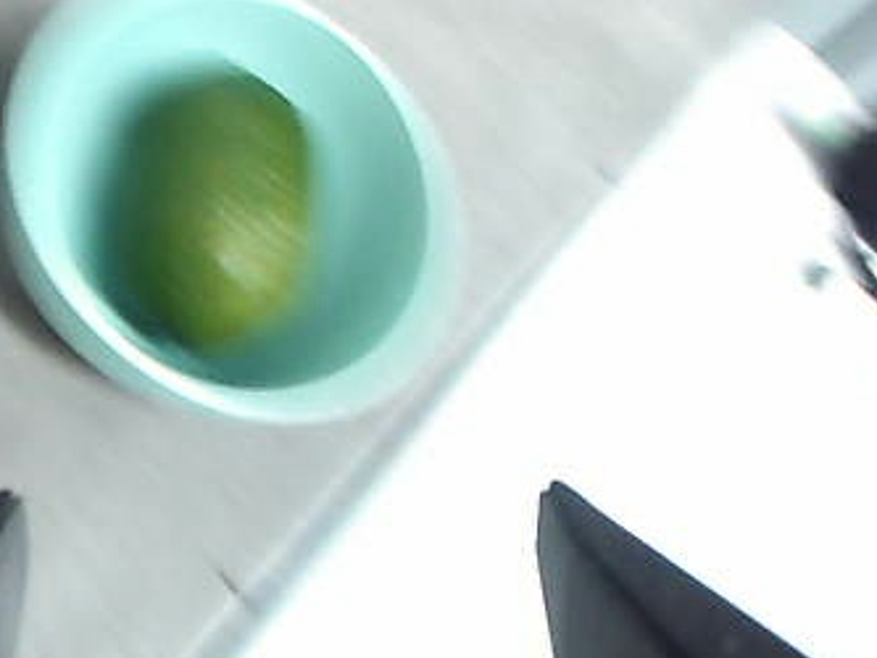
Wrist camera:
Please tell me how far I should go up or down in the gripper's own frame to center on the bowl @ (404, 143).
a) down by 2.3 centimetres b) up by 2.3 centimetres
a
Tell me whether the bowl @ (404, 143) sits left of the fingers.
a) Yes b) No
b
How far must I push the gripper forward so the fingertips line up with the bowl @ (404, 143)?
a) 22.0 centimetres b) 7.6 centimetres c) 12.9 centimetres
a
